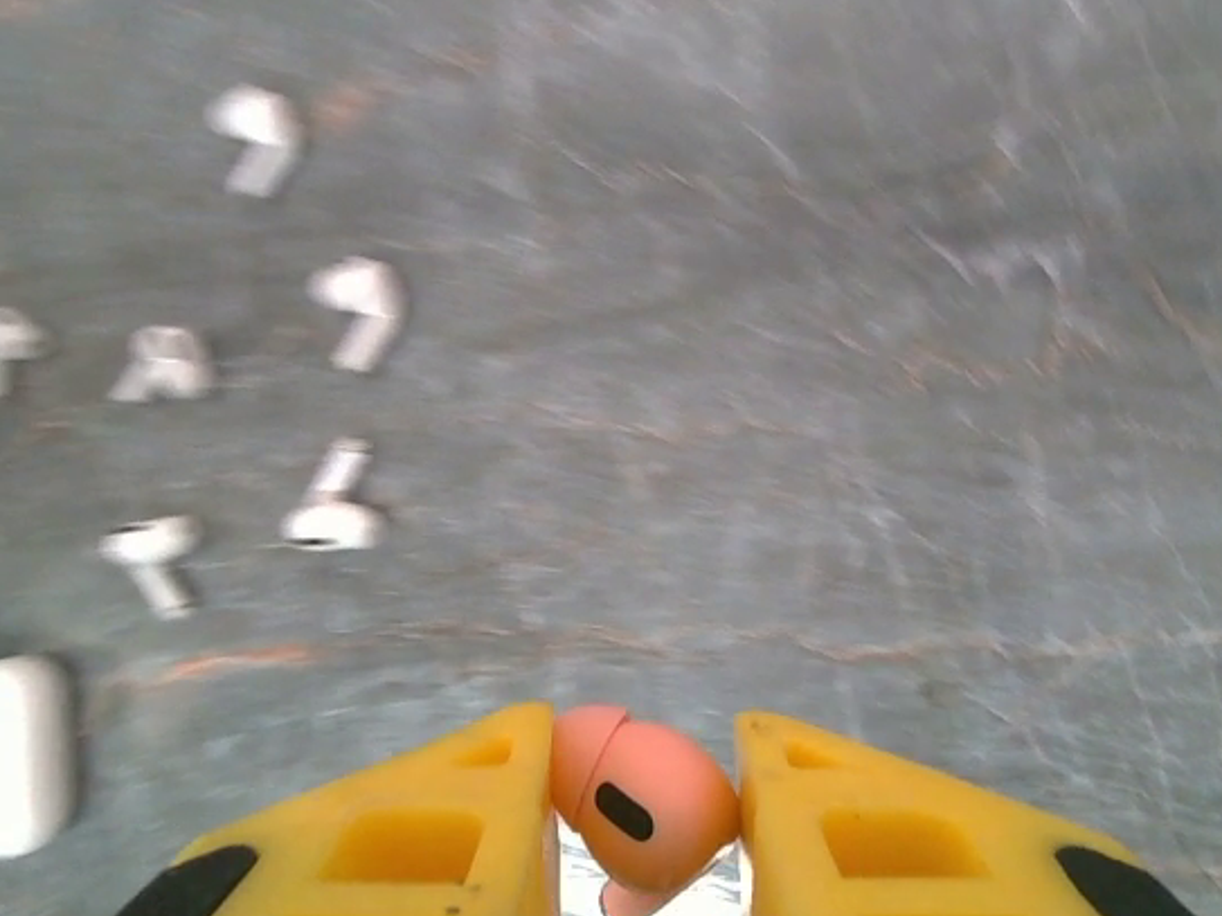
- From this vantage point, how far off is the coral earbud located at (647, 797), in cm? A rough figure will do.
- 8 cm.
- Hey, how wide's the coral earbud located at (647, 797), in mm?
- 15 mm.
